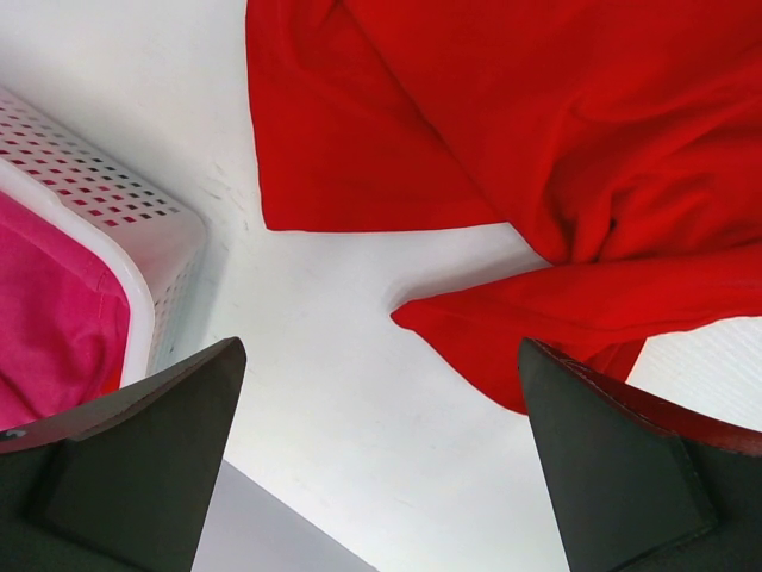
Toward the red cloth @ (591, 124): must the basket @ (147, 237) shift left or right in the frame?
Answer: right
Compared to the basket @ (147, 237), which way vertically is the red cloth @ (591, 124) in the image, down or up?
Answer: up
